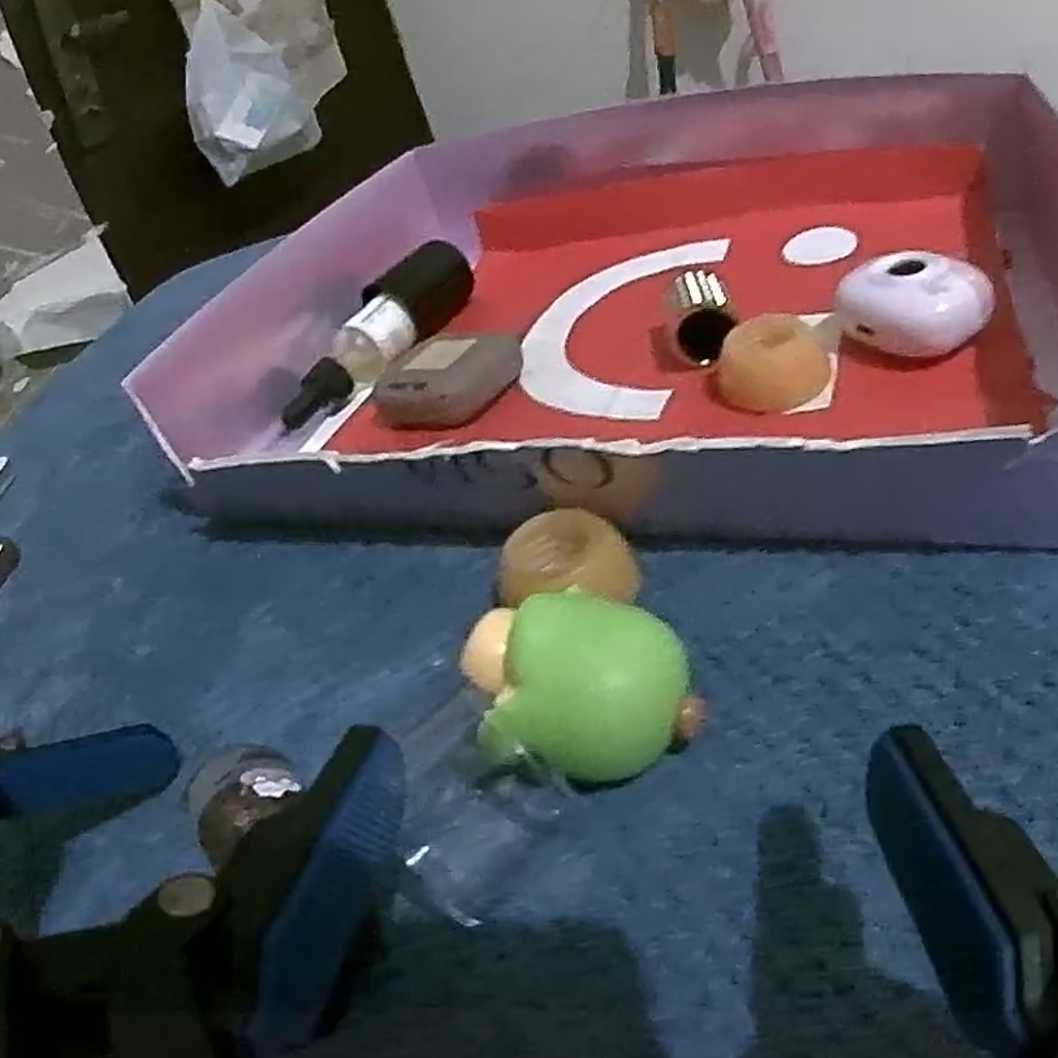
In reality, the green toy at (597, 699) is 0.037 meters wide.
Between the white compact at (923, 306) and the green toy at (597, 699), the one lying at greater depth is the white compact.
